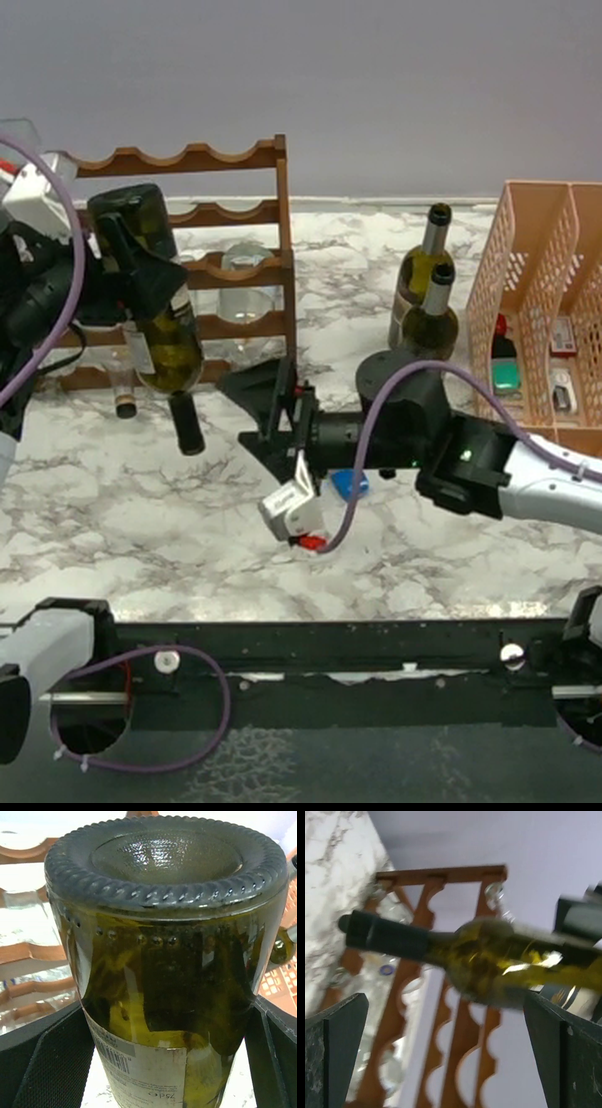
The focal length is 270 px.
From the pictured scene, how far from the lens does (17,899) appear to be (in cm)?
49.6

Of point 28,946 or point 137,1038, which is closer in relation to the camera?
point 137,1038

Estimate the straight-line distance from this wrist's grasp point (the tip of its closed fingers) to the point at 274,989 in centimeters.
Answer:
51.1

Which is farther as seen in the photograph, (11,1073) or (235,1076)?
(235,1076)

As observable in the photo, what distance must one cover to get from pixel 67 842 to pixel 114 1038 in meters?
0.06

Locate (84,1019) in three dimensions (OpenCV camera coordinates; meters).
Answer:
(-0.027, 0.026, 0.118)

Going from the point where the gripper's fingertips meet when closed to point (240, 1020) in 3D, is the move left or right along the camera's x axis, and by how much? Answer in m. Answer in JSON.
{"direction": "right", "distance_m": 0.021}

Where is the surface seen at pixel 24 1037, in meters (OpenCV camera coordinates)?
(-0.038, 0.024, 0.088)

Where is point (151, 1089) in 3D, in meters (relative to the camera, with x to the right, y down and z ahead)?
(0.001, 0.052, 0.107)

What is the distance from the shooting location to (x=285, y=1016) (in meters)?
0.10

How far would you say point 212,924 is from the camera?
0.204ft

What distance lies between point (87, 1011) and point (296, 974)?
2.156 ft

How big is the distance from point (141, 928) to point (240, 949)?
0.03 metres

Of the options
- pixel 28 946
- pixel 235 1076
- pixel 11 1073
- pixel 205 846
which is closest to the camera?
pixel 11 1073

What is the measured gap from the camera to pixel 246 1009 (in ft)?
0.31

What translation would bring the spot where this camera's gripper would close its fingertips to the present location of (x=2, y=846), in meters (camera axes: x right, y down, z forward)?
(-0.210, -0.175, 0.246)

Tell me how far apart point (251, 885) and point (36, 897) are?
0.51 metres

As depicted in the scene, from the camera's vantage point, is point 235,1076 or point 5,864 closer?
point 5,864

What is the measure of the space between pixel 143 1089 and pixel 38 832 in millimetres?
635

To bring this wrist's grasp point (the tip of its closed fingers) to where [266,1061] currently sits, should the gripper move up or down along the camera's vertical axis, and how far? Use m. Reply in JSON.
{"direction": "down", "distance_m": 0.020}

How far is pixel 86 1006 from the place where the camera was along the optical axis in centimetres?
9.6

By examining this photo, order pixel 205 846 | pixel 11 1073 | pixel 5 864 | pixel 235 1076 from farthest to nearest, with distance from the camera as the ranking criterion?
pixel 235 1076 → pixel 5 864 → pixel 205 846 → pixel 11 1073

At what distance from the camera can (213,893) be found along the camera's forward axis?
61 millimetres

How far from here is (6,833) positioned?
58.2 cm

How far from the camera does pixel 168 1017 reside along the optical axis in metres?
0.08

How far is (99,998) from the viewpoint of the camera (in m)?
0.08

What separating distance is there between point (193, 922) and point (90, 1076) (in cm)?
44.8
